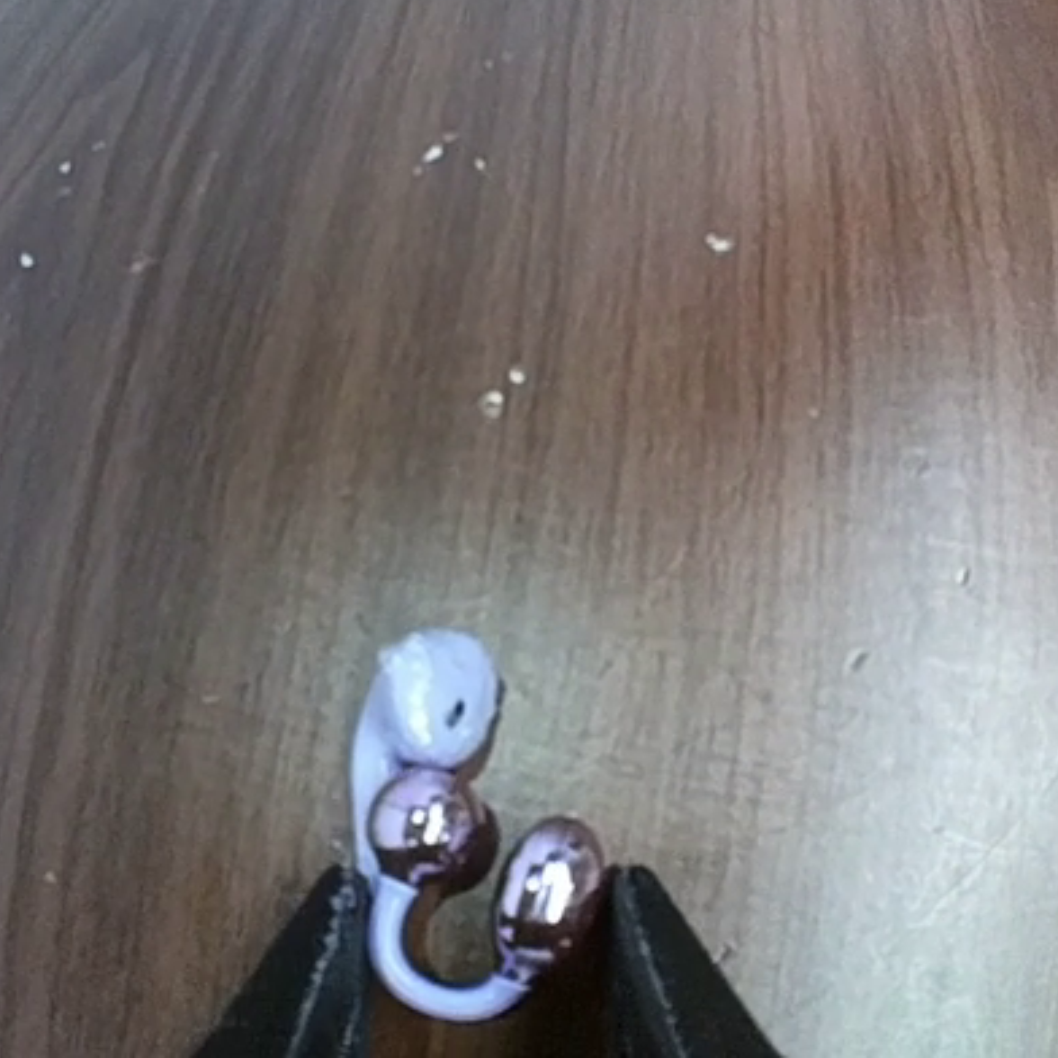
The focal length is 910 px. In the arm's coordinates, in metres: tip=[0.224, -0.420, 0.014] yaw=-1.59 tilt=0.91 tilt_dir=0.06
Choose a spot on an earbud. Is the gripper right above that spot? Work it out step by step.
Earbud: pixel (435, 829)
Spot straight below the gripper: (489, 907)
Error right in the picture ≈ -0.005 m
Error up in the picture ≈ 0.008 m
Picture right, in the arm's axes = (cos(yaw), sin(yaw)) = (cos(-1.59), sin(-1.59)) = (-0.019, -1.000)
Picture up, in the arm's axes = (-sin(yaw), cos(yaw)) = (1.000, -0.019)
Move = error right * picture right + error up * picture up = -0.005 * (-0.019, -1.000) + 0.008 * (1.000, -0.019) = (0.008, 0.005) m
Target = tip + move = (0.224, -0.420) + (0.008, 0.005) = (0.232, -0.415) m
Length of the move = sqrt(0.008^2 + 0.005^2) = 0.009 m
Lined up (within 0.02 m)? 0.009 < 0.02, so yes
